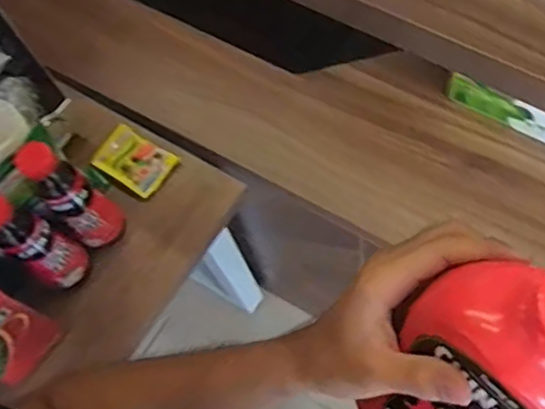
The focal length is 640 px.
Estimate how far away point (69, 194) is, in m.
0.685
